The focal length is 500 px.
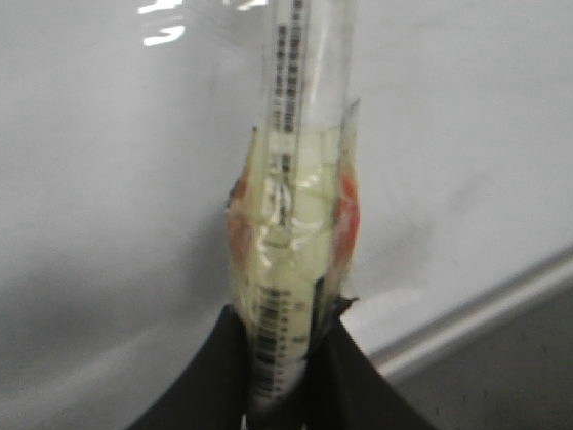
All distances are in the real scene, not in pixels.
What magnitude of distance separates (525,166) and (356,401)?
0.151 metres

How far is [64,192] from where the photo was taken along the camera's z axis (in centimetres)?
14.1

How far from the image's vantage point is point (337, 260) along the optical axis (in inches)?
3.86

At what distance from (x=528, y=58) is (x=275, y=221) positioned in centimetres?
13.2

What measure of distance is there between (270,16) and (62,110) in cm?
7.7

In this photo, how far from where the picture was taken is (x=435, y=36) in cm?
15.9

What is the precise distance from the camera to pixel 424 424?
2.89 inches

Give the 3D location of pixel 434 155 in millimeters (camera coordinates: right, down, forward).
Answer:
(52, -21, 179)

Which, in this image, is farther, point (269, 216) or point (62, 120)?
point (62, 120)

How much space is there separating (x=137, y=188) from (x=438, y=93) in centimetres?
10.2

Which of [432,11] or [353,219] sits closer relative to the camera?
[353,219]

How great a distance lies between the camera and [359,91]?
0.159 metres

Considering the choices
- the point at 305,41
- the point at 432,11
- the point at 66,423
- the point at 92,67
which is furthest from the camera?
the point at 66,423

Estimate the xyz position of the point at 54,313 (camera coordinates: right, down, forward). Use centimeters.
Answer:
(-7.1, 3.0, 15.6)

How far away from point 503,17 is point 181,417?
155 millimetres

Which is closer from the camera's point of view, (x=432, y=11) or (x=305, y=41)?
(x=305, y=41)

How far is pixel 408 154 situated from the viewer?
0.176m

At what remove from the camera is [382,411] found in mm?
76

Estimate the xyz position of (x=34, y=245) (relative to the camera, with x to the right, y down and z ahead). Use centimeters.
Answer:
(-7.2, 0.9, 14.5)

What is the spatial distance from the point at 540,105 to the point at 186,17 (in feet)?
0.429

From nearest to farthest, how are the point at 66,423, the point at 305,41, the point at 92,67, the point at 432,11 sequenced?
the point at 305,41
the point at 92,67
the point at 432,11
the point at 66,423

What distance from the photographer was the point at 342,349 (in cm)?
9.4

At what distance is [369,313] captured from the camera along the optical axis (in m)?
0.203
